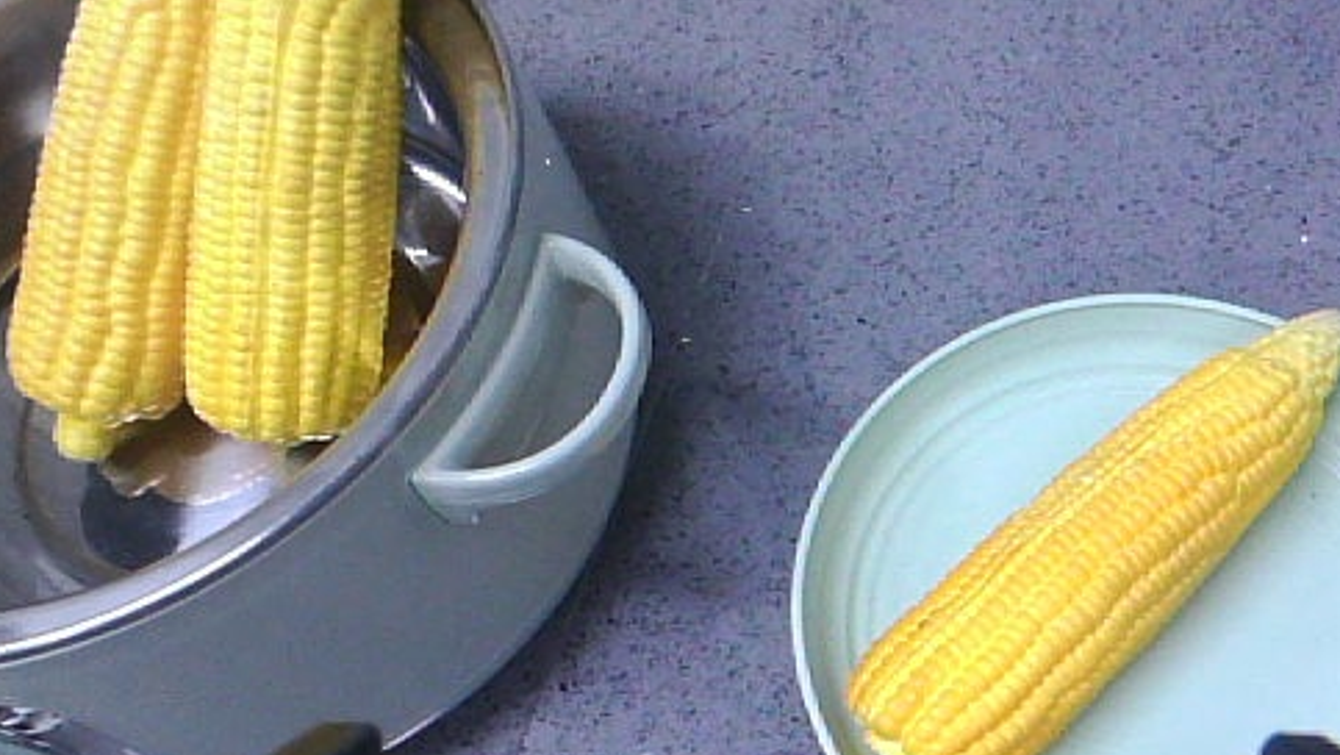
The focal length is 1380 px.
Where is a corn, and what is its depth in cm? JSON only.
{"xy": [997, 662], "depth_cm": 35.2}
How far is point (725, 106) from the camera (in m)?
0.510
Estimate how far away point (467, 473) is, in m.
0.309
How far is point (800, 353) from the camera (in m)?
0.458
